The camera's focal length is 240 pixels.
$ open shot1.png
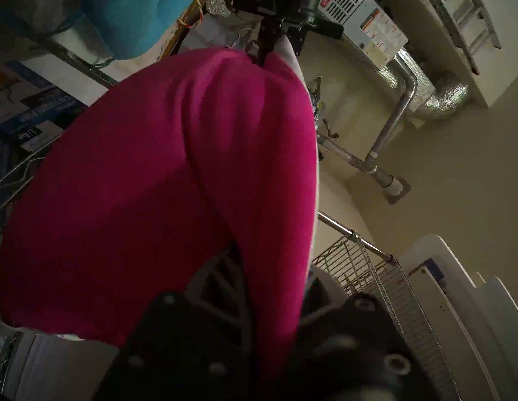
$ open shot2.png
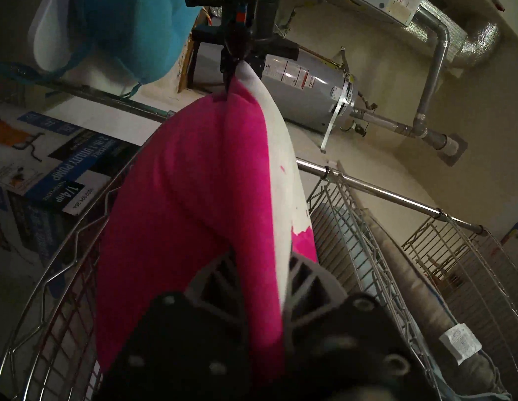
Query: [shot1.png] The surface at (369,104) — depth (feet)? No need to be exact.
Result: 9
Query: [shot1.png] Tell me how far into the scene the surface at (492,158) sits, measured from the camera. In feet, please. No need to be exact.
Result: 6
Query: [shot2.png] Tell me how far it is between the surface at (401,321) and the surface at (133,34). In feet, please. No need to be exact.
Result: 2
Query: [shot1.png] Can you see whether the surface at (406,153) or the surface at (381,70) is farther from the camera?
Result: surface at (406,153)
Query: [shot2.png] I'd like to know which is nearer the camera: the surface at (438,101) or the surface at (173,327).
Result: surface at (173,327)
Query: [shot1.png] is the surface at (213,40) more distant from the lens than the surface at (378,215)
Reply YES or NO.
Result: NO
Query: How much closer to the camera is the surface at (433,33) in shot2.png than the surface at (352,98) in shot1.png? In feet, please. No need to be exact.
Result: 3
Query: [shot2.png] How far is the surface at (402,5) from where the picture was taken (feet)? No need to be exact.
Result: 5
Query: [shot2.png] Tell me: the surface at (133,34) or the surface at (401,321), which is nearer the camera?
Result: surface at (401,321)
